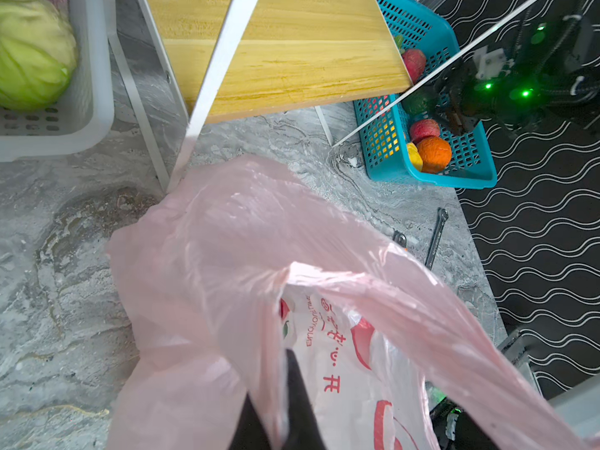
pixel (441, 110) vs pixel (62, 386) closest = Pixel (62, 386).
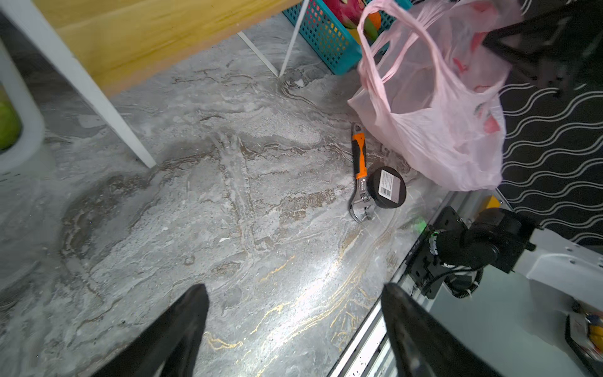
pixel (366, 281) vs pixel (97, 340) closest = Pixel (97, 340).
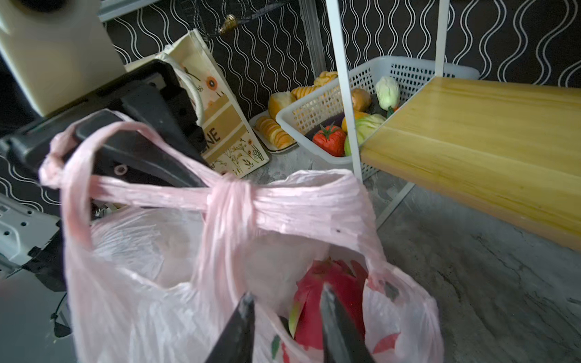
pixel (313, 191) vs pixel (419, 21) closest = Pixel (313, 191).
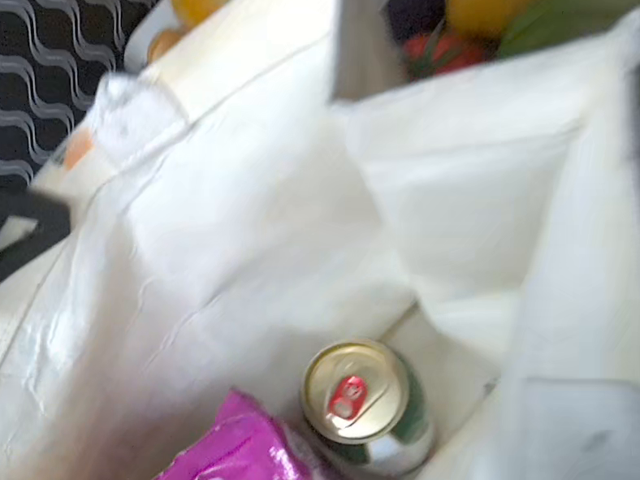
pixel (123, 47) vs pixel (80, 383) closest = Pixel (80, 383).
